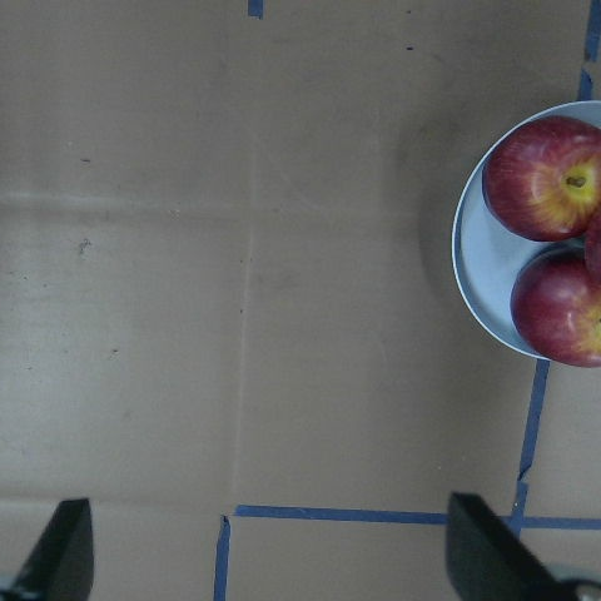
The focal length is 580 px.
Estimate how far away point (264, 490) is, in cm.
45.8
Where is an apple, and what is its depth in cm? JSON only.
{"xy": [550, 174], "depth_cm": 34.3}
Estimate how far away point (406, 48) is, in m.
0.394
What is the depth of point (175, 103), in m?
0.401
